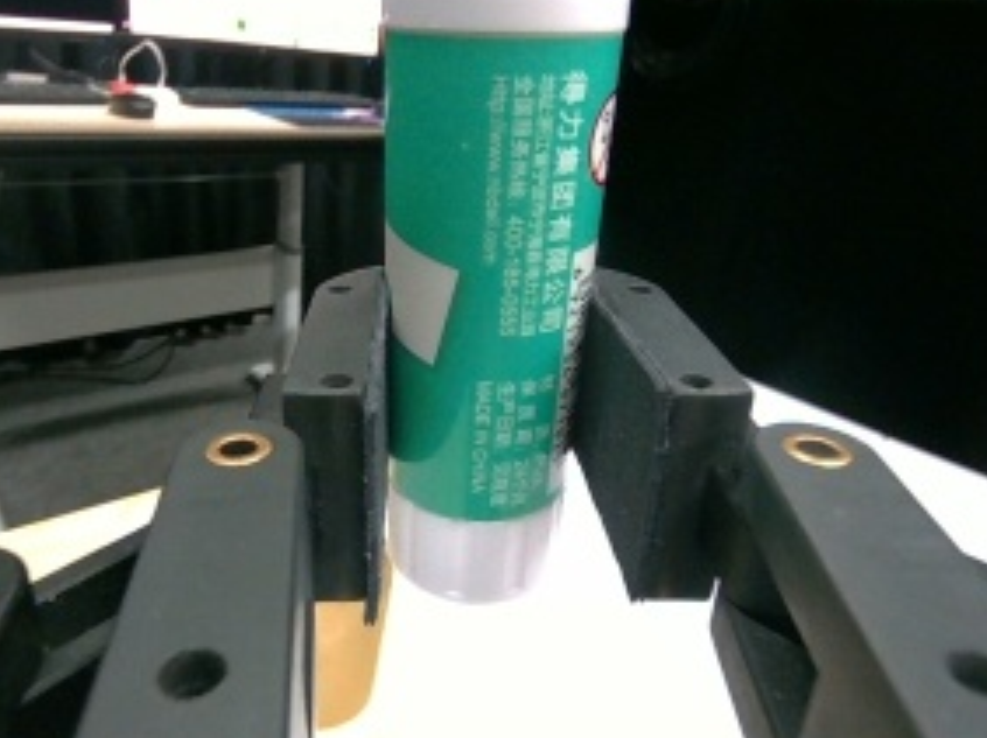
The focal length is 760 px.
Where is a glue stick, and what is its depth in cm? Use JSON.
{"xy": [505, 15], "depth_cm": 7.7}
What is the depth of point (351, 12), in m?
1.729
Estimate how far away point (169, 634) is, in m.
0.053
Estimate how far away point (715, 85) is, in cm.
136.4
